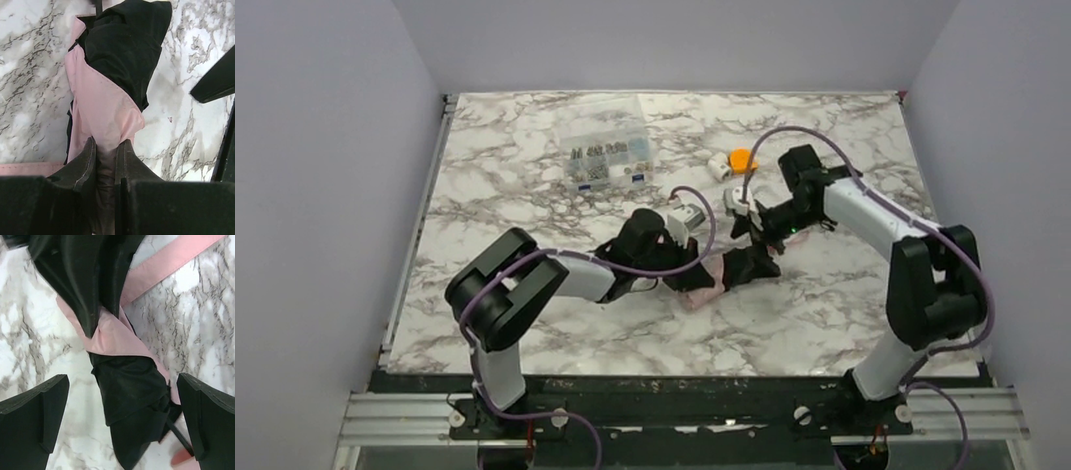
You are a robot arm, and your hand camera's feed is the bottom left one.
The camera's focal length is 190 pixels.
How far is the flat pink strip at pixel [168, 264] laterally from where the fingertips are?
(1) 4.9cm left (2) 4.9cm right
2
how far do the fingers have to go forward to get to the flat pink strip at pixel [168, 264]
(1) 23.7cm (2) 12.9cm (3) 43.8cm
2
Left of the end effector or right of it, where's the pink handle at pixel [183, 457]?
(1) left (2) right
2
